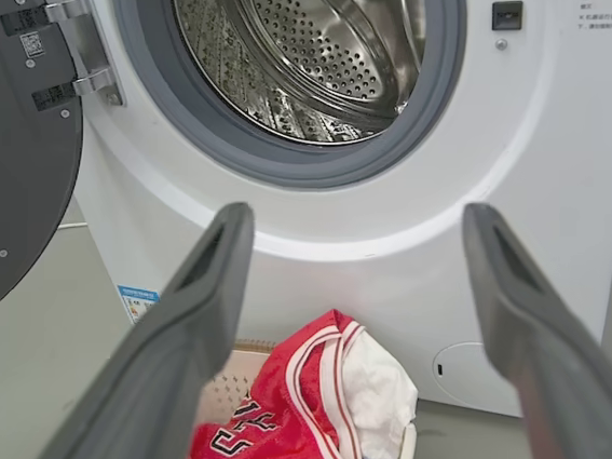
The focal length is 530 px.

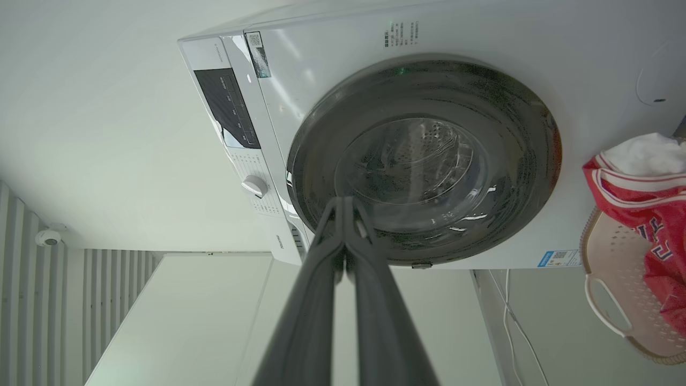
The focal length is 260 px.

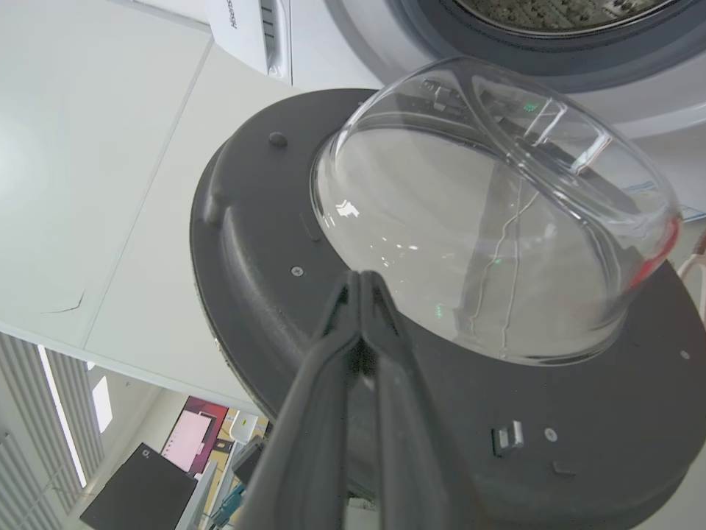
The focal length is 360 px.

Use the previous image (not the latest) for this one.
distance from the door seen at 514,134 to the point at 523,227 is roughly 8.9 inches
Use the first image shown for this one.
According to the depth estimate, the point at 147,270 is 28.1 inches from the camera.
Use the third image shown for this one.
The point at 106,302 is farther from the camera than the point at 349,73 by 16.6 inches.
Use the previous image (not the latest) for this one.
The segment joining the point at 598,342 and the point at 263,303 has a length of 53.5 inches.
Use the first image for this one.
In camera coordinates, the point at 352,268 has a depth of 22.5 inches.
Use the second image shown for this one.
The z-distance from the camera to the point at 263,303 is 56.1 inches.
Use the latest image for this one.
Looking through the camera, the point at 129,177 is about 38.4 inches away.
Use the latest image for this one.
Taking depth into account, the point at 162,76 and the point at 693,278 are 50.0 inches apart.
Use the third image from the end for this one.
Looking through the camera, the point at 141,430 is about 2.8 inches away.
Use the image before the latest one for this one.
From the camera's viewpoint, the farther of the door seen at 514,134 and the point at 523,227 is the point at 523,227.
